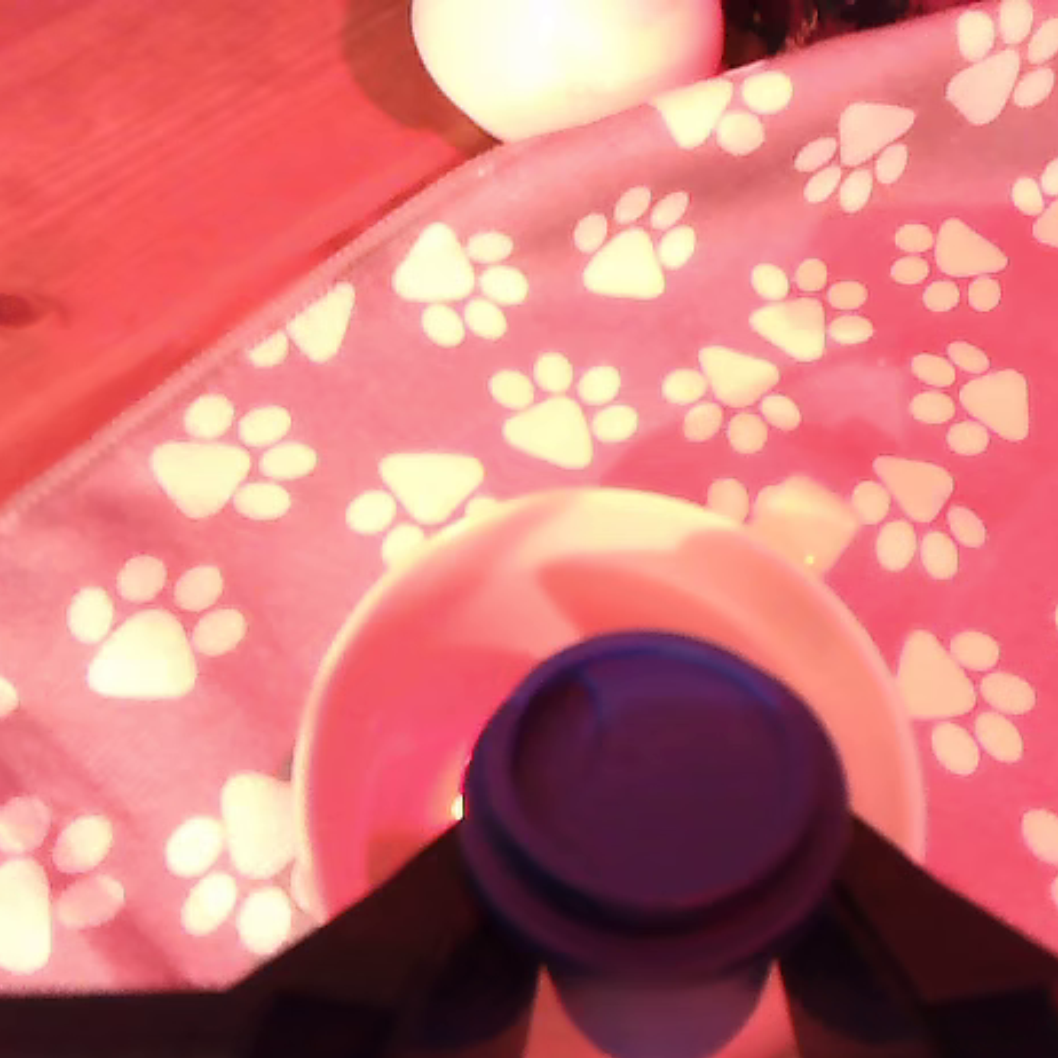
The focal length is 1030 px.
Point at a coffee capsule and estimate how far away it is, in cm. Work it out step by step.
Location: (653, 793)
Opposite edges: (482, 732), (793, 930)
Size in pixels = sqrt((793 - 482)**2 + (930 - 732)**2) = 369 px
Physical size ~ 3.0 cm
Distance = focal length * physical size / size in pixels = 1030 * 3.0 / 369 = 8.4 cm
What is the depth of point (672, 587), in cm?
15.9
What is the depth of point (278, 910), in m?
0.194
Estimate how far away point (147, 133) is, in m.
0.274
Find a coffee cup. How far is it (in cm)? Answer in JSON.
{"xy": [362, 688], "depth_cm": 14.1}
